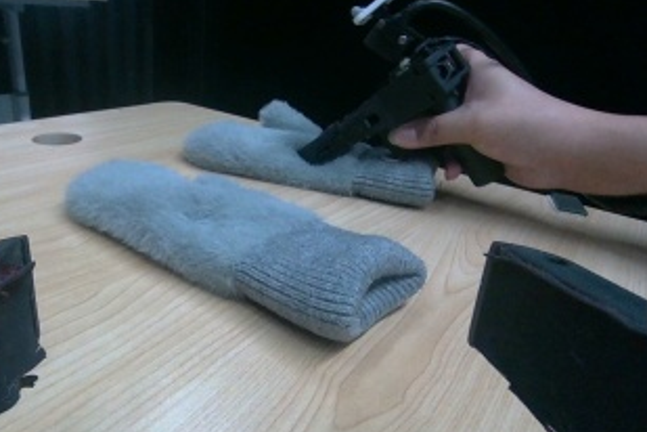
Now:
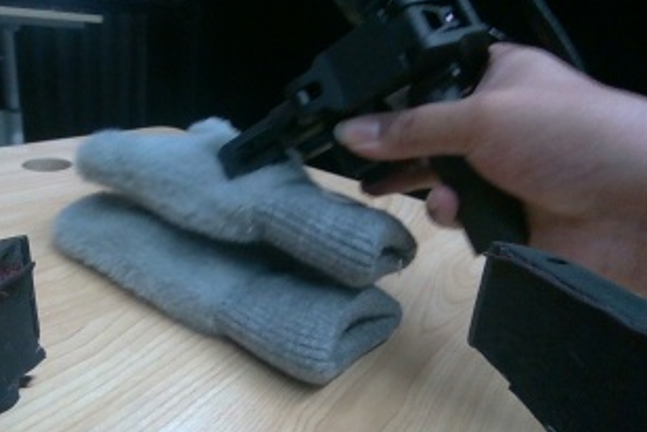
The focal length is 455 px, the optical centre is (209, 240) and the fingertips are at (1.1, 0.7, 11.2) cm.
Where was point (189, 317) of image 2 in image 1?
[207, 279]
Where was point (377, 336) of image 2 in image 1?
[402, 295]
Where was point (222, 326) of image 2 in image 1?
[242, 285]
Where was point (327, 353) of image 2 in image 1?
[352, 307]
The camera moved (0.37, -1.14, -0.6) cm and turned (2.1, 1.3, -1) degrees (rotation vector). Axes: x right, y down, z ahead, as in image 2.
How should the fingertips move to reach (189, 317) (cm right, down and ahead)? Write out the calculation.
Match in image 1: (207, 279)
Lens distortion: small
Corrected for the turn = (207, 279) rotated by (-2.1, -1.3, 1) degrees = (196, 296)
Parallax in y = 296 − 317 = -21 px
Pixels from centre = 296 − 240 = 56 px
Depth = (focal length × move down − pixels from centre × move ahead) / parallax = (455 × (-1.14) − 56 × (-0.6)) / (-21) = (-518.7 − (-33.6)) / (-21) = -485.1 / (-21) = 23.1 cm
Right of the camera = (x − centre x) × depth / focal length = (189 − 209) × 23.1 / 455 = -1.0 cm
Down from the camera = (y − centre y) × depth / focal length = (317 − 240) × 23.1 / 455 = 3.9 cm
From the fingertips = (right, down, depth) − fingertips = (-1.0, 3.9, 23.1) − (1.1, 0.7, 11.2) = (-2.1, 3.2, 11.9) cm
Between the fingers? no
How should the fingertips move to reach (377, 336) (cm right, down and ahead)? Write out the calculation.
Match in image 1: (402, 295)
Lens distortion: small
Corrected for the turn = (402, 295) rotated by (-2.1, -1.3, 1) degrees = (390, 315)
Parallax in y = 315 − 336 = -21 px
Pixels from centre = 315 − 240 = 75 px
Depth = (focal length × move down − pixels from centre × move ahead) / parallax = (455 × (-1.14) − 75 × (-0.6)) / (-21) = (-518.7 − (-45)) / (-21) = -473.7 / (-21) = 22.6 cm
Right of the camera = (x − centre x) × depth / focal length = (377 − 209) × 22.6 / 455 = 8.3 cm
Down from the camera = (y − centre y) × depth / focal length = (336 − 240) × 22.6 / 455 = 4.8 cm
From the fingertips = (right, down, depth) − fingertips = (8.3, 4.8, 22.6) − (1.1, 0.7, 11.2) = (7.2, 4.1, 11.4) cm
Between the fingers? no
